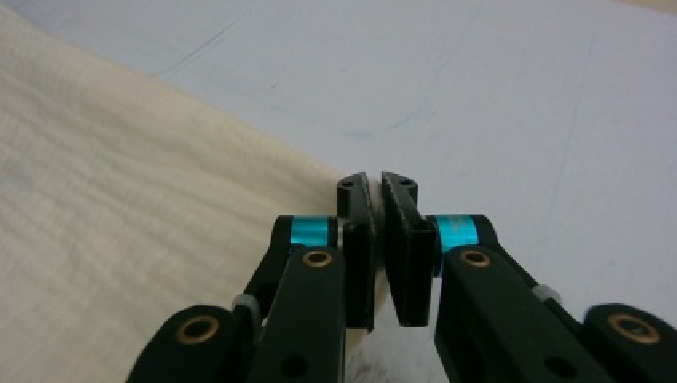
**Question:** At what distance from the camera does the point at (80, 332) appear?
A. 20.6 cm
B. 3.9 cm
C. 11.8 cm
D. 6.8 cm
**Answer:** C. 11.8 cm

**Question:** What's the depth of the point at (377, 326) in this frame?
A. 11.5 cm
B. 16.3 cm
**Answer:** A. 11.5 cm

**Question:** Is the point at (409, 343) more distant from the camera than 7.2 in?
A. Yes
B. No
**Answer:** B. No

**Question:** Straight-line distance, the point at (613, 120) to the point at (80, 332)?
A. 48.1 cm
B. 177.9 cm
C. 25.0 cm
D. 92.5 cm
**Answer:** C. 25.0 cm

